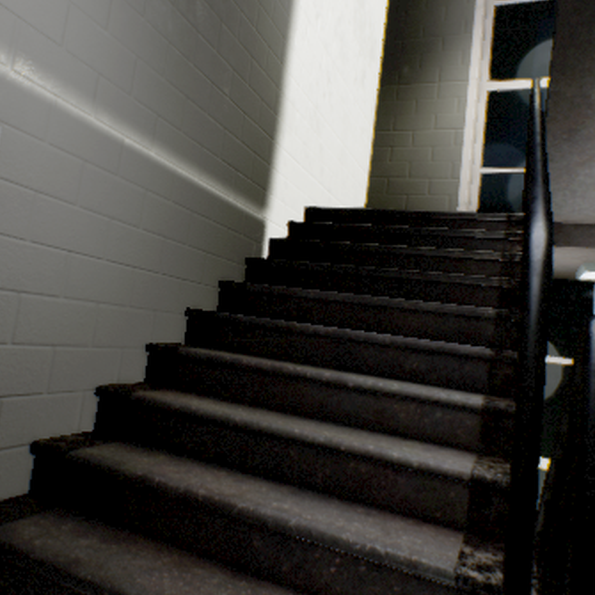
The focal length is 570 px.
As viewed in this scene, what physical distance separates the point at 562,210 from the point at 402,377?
72.5 inches

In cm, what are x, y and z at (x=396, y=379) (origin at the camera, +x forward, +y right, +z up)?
(243, 39, -32)

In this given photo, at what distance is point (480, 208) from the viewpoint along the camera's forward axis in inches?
228

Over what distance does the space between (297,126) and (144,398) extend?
2.49 metres

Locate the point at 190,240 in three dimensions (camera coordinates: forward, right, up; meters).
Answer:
(2.72, -0.53, 0.29)

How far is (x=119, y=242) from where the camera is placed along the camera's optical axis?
2191 mm

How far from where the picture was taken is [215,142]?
284 centimetres

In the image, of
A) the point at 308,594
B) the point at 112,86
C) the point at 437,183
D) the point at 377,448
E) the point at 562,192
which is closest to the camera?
the point at 308,594

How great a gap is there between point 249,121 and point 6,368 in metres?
2.03

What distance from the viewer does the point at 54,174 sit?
5.93 ft

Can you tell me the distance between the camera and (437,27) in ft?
19.3

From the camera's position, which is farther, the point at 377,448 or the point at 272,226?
the point at 272,226

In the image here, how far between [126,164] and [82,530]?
132cm

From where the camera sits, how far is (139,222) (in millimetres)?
2300

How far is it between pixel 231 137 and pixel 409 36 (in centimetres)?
382

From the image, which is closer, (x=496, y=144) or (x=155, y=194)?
(x=155, y=194)

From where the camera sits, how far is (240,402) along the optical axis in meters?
2.32

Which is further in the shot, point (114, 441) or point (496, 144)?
point (496, 144)

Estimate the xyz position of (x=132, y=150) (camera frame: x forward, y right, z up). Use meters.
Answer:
(2.19, -0.67, 0.60)

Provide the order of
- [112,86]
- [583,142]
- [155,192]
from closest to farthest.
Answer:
[112,86]
[155,192]
[583,142]

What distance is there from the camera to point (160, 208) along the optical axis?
244 cm

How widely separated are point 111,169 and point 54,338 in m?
0.67

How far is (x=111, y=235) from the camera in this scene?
2.13 m
